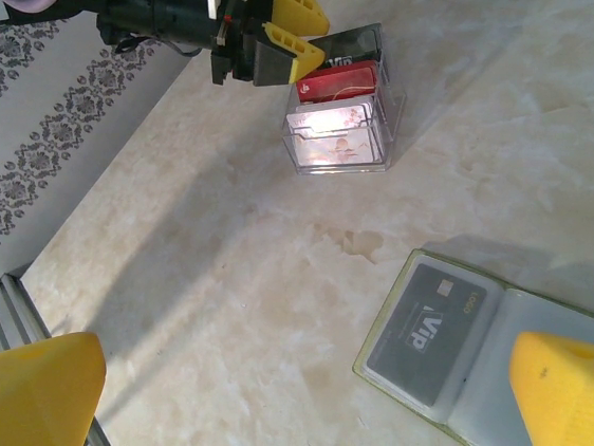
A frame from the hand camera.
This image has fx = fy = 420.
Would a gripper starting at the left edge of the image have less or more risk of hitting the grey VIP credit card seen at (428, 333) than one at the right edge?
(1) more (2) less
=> 2
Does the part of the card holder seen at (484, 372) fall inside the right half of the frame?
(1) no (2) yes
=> 2
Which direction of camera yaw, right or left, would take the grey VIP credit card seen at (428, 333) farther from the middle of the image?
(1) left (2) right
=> 1
